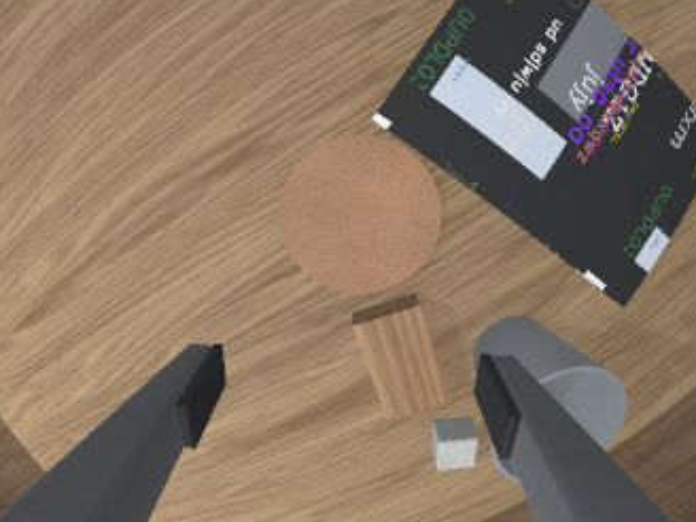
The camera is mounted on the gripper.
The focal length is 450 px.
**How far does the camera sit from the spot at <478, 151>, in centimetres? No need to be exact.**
Close to 26 centimeters.

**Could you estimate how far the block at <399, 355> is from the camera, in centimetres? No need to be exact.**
The block at <399, 355> sits about 29 centimeters away.

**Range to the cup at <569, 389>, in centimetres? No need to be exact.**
The depth is 27 centimeters.

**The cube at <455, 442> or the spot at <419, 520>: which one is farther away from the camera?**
The spot at <419, 520> is farther.

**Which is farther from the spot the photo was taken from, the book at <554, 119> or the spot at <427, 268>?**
It's the spot at <427, 268>.

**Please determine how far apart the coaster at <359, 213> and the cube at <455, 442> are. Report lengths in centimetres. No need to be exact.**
Approximately 18 centimeters.

